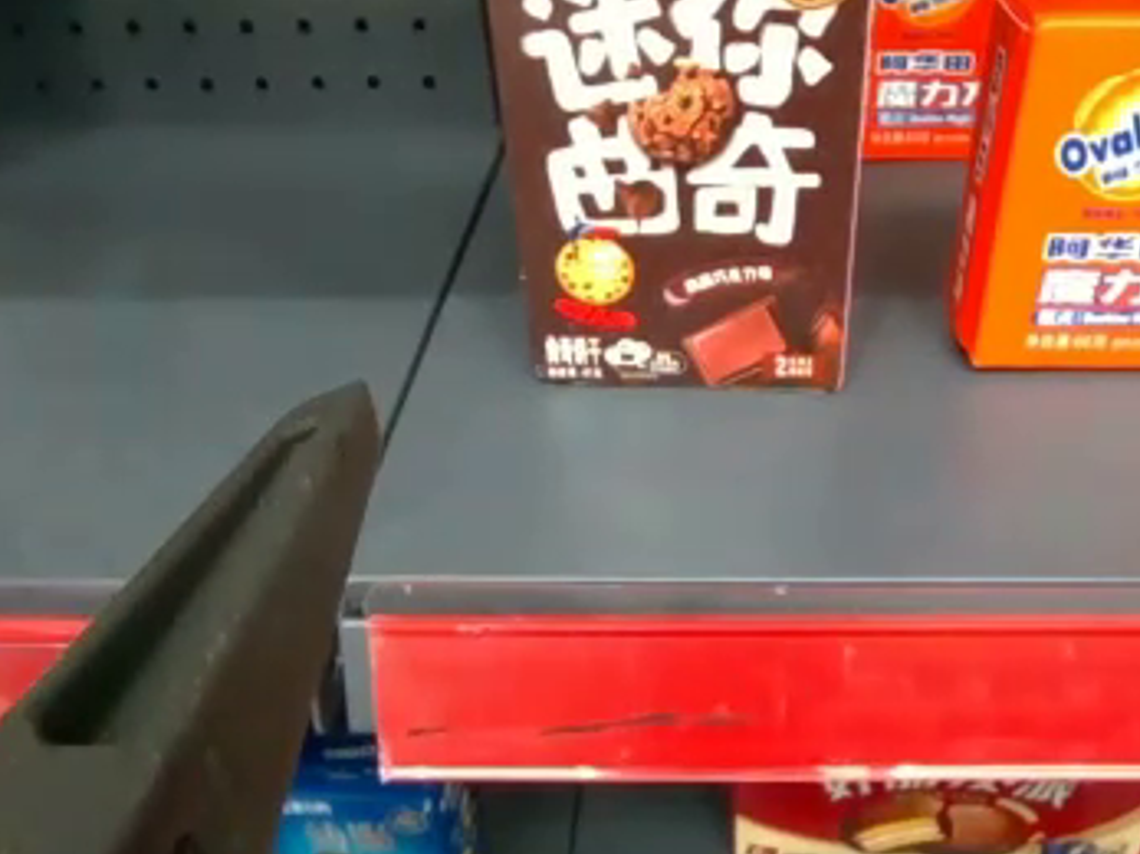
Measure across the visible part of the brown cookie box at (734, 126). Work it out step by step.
Physical size ≈ 8.6 cm
Opposite edges: (504, 126), (859, 126)
Size in pixels = 859 - 504 = 355 px
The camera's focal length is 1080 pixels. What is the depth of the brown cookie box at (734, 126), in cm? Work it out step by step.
Distance from the camera = focal length · physical size / size in pixels = 1080 · 8.6 / 355 = 26.2 cm
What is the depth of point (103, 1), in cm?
43.4
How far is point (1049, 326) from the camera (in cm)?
30.9
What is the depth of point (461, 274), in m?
0.363
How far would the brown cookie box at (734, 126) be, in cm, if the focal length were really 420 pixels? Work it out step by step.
Distance from the camera = focal length · physical size / size in pixels = 420 · 8.6 / 355 = 10.2 cm
